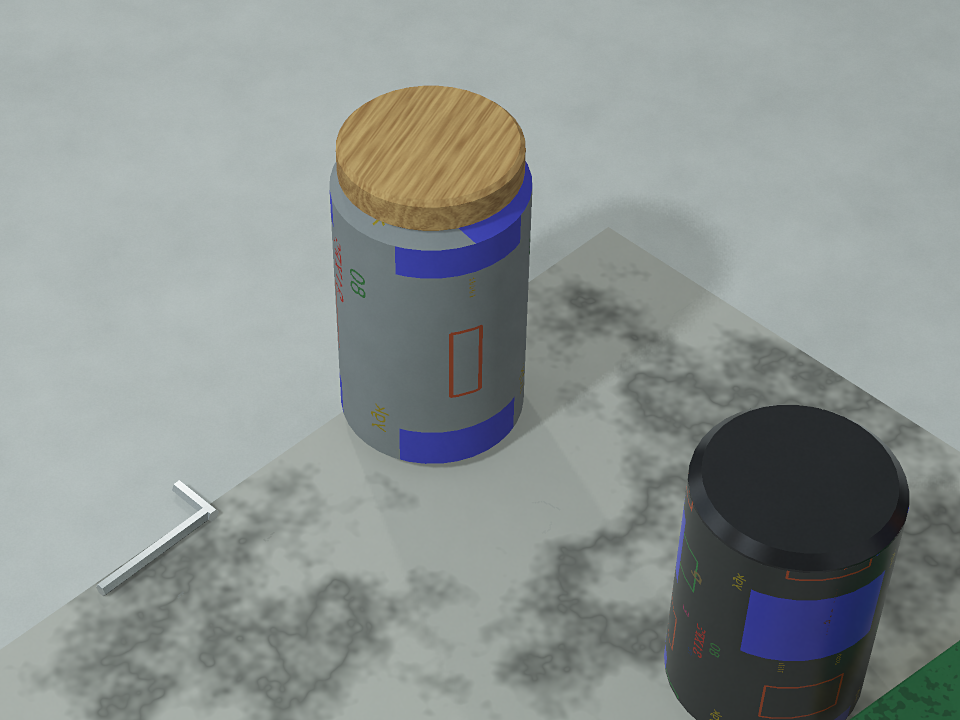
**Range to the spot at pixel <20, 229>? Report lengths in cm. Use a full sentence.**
As far as I can tell, the spot at pixel <20, 229> is 90.4cm from the camera.

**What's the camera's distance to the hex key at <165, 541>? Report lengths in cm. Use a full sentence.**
Seen from the camera, the hex key at <165, 541> lies at a depth of 76.8cm.

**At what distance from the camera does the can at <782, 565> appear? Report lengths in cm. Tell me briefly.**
The can at <782, 565> lies at roughly 63.4cm from the camera.

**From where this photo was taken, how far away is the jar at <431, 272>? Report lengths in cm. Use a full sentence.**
Relative to the camera, the jar at <431, 272> sits at a depth of 72.2cm.

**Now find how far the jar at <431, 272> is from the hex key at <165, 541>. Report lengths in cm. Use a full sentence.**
A straight line from the hex key at <165, 541> to the jar at <431, 272> would be 15.5cm long.

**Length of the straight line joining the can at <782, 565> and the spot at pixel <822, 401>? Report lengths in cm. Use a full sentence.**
A string stretched from the can at <782, 565> to the spot at pixel <822, 401> would measure 21.0cm.

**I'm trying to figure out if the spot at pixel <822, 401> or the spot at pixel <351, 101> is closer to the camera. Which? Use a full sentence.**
Checking the spot at pixel <822, 401> against the spot at pixel <351, 101>, the one with less depth is the spot at pixel <822, 401>.

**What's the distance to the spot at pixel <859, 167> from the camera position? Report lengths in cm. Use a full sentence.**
In camera coordinates, the spot at pixel <859, 167> has a depth of 94.3cm.

